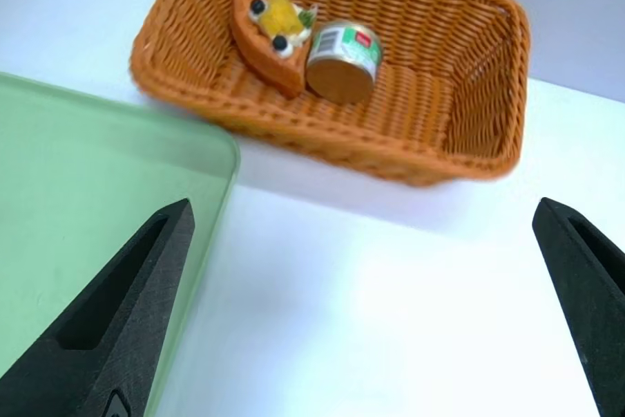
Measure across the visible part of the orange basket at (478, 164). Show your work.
Actual size ≈ 29.5 cm
Edge pixels: (135, 84), (527, 84)
Size in pixels = 527 - 135 = 392 px
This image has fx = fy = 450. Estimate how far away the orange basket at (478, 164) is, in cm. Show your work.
Depth = focal length * actual size / size in pixels = 450 * 29.5 / 392 = 33.9 cm
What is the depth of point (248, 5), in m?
0.391
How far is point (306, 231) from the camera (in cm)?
38.1
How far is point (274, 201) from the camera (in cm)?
38.9
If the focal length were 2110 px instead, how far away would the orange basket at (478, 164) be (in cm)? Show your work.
Depth = focal length * actual size / size in pixels = 2110 * 29.5 / 392 = 158.8 cm
